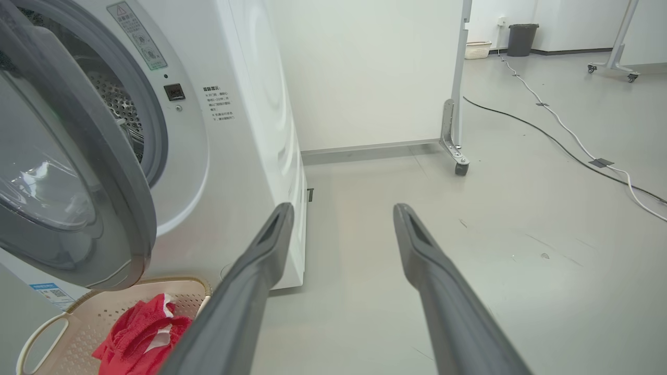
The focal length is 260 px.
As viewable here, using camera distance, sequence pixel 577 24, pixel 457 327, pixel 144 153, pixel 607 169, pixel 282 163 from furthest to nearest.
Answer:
pixel 577 24
pixel 607 169
pixel 282 163
pixel 144 153
pixel 457 327

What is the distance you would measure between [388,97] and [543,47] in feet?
8.20

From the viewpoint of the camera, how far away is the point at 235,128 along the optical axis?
0.34 m

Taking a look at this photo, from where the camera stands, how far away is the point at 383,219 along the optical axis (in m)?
0.77

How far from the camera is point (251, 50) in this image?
0.38m

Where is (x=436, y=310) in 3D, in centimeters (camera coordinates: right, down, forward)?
(2.8, 2.8, 6.9)

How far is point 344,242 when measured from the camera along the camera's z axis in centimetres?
70.3

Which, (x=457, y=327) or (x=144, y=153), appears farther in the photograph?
(x=144, y=153)

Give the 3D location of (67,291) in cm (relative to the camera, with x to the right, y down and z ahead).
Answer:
(-55.4, 18.1, 50.9)

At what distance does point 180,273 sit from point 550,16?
326.0cm

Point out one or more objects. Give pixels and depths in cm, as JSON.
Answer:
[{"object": "washing machine", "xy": [250, 129], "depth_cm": 35.0}, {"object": "dark bin", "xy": [521, 39], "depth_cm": 238.6}]

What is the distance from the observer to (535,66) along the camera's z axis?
6.629 feet

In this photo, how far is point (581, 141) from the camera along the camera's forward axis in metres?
0.99

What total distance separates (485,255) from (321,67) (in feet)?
2.37

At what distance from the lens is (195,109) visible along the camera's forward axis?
34.2 cm

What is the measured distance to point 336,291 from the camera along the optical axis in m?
0.58

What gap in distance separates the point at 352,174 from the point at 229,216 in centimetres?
62.8
